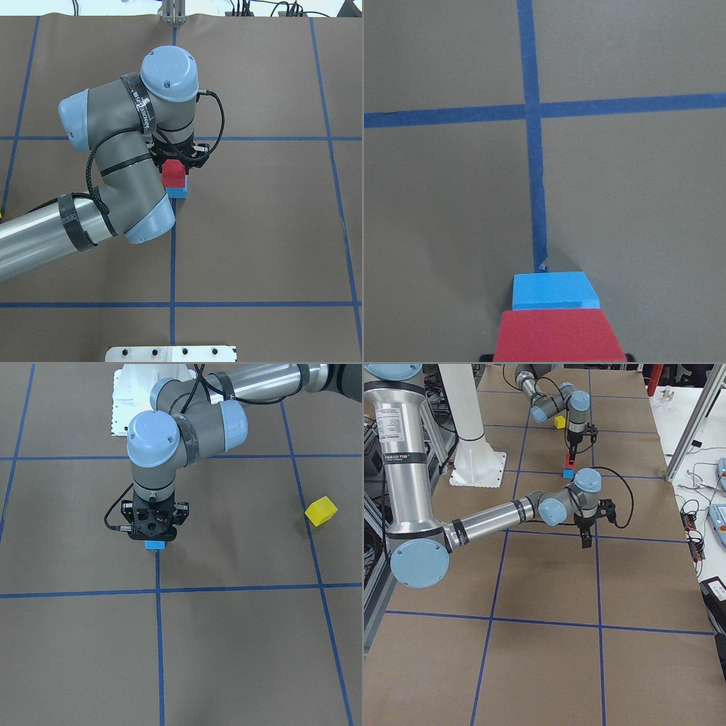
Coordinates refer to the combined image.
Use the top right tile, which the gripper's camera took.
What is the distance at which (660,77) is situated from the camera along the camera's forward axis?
0.237 meters

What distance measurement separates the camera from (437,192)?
233 mm

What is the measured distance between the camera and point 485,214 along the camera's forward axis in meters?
0.236

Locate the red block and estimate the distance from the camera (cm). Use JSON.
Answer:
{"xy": [561, 335], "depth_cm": 14.5}

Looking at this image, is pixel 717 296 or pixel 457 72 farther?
pixel 717 296

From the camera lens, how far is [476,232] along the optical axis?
236 mm

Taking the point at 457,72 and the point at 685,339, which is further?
the point at 685,339

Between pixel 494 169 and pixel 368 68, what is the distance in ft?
0.345

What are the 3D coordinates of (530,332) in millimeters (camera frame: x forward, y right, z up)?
(147, -6, -64)

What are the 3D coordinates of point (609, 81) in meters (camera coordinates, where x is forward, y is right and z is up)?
(0.235, 0.043, 0.067)

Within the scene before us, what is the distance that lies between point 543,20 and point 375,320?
232 mm

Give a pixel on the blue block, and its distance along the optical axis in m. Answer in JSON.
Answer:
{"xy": [554, 289], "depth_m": 0.209}

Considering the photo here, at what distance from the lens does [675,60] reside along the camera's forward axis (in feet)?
0.777

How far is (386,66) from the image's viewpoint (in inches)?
8.88

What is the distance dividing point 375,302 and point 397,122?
0.406ft

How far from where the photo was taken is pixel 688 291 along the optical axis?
0.248m

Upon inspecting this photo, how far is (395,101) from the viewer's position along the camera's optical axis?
0.746 ft
